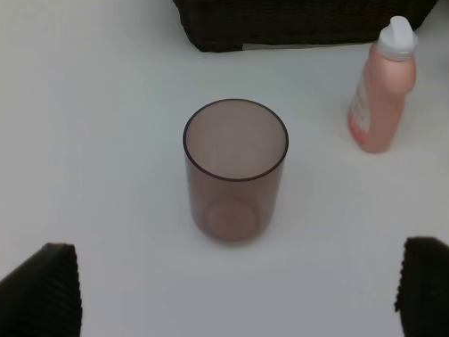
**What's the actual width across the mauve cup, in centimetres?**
6.5 cm

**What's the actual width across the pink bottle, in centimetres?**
4.1 cm

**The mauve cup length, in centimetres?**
10.5 cm

